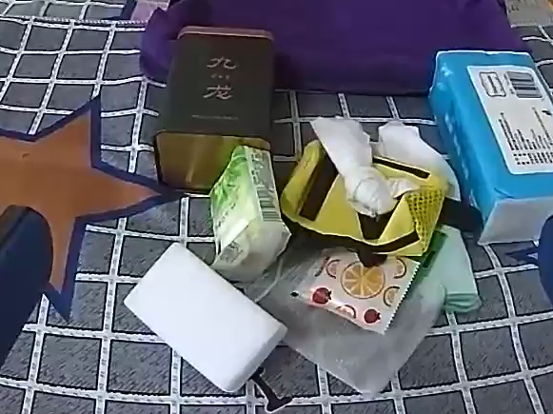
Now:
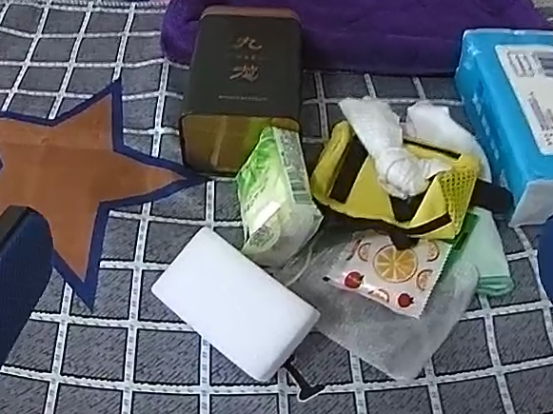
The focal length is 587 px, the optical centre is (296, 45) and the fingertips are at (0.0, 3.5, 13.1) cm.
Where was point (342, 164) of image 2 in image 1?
[312, 182]
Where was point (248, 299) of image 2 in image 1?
[218, 313]
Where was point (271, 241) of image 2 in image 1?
[240, 256]
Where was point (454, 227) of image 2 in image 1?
[422, 245]
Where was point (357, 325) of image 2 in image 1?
[324, 340]
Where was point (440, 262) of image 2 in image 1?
[407, 279]
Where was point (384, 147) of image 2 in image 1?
[353, 166]
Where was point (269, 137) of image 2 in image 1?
[241, 156]
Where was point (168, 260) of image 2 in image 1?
[142, 273]
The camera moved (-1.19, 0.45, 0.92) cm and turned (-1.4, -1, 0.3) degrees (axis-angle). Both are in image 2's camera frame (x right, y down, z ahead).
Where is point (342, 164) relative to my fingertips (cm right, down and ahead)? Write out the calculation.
Same point in image 1: (312, 182)
Lens distortion: small
Corrected for the turn = (312, 182) rotated by (1.4, 1, -0.3) degrees = (323, 167)
Parallax in x = 323 - 342 = -19 px
Pixels from centre = 323 - 296 = 27 px
Depth = (focal length × move right - pixels from centre × move ahead) / parallax = (587 × (-1.19) - 27 × 0.92) / (-19) = (-698.53 - 24.84) / (-19) = -723.37 / (-19) = 38.1 cm
Right of the camera = (x - centre x) × depth / focal length = (342 - 296) × 38.1 / 587 = 3.0 cm
Down from the camera = (y - centre y) × depth / focal length = (164 - 45) × 38.1 / 587 = 7.7 cm
Offset = (right, down, depth) - fingertips = (3.0, 7.7, 38.1) - (0.0, 3.5, 13.1) = (3.0, 4.2, 25.0) cm
If I closed now, would that point be between the fingertips? no
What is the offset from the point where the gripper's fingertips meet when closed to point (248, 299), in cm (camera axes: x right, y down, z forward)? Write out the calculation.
Same point in image 1: (218, 313)
Lens distortion: too large to triangulate
Depth by eye ≈ 28.6 cm
Right of the camera ≈ -2.5 cm
Down from the camera ≈ 13.3 cm
Offset = (right, down, depth) - fingertips = (-2.5, 13.3, 28.6) - (0.0, 3.5, 13.1) = (-2.5, 9.8, 15.5) cm
If I closed now, would that point be between the fingertips? no
